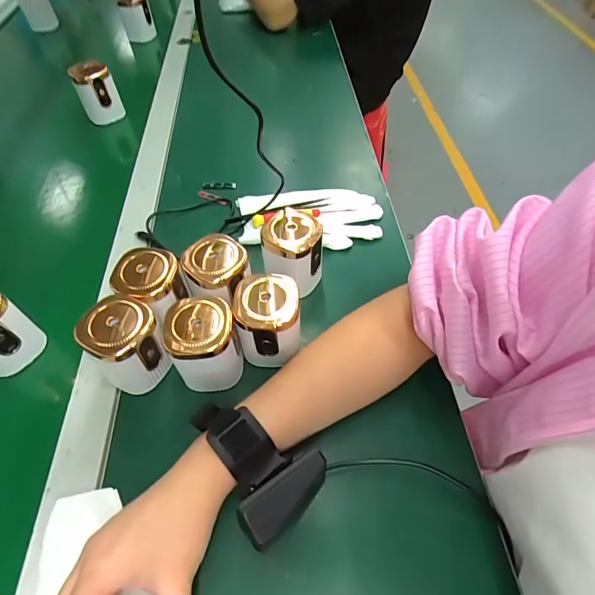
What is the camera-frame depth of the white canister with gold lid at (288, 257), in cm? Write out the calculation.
Opposite edges: (300, 210), (301, 298)
Actual size parallel to the image plane ≈ 8.8 cm
Apparent size = sqrt((301 - 300)^2 + (298 - 210)^2) = 88 px
Focal length ≈ 390 px
Distance = focal length * actual size / apparent size = 390 * 8.8 / 88 = 39.0 cm
